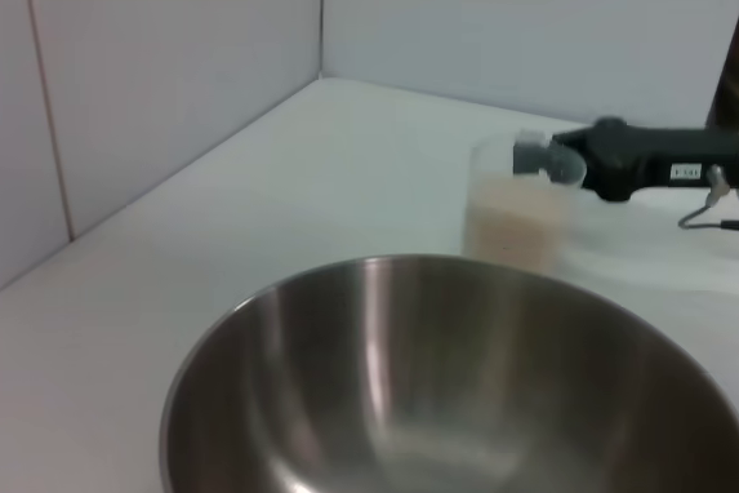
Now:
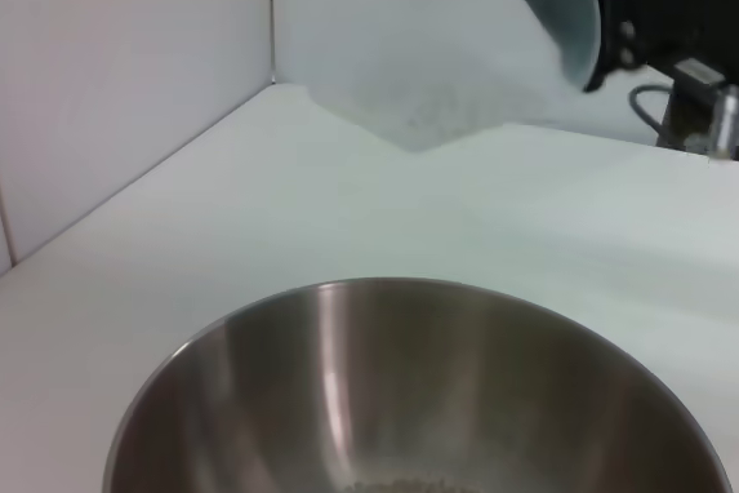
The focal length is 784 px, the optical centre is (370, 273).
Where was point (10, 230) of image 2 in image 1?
[74, 205]
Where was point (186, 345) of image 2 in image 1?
[247, 301]
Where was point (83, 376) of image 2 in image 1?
[139, 340]
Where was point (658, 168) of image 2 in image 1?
hidden
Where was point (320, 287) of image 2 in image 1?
[366, 260]
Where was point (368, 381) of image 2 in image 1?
[407, 352]
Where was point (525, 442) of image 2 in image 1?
[556, 415]
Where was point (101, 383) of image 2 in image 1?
[155, 348]
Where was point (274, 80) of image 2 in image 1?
[322, 75]
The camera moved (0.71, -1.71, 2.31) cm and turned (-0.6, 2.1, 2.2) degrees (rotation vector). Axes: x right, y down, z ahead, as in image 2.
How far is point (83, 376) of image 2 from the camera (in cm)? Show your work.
Match in image 1: (139, 340)
Lens distortion: small
With the camera's turn undone = (139, 340) rotated by (0.6, -2.1, -2.2) degrees = (110, 342)
Parallax in y = 342 - 376 = -34 px
Pixels from centre = 342 - 273 = 69 px
Depth = (focal length * move down - pixels from centre * move ahead) / parallax = (784 * (-1.71) - 69 * 2.31) / (-34) = (-1340.64 - 159.39) / (-34) = -1500.03 / (-34) = 44.1 cm
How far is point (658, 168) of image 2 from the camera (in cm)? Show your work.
Match in image 1: hidden, so can't triangulate
Depth by eye: about 70.3 cm
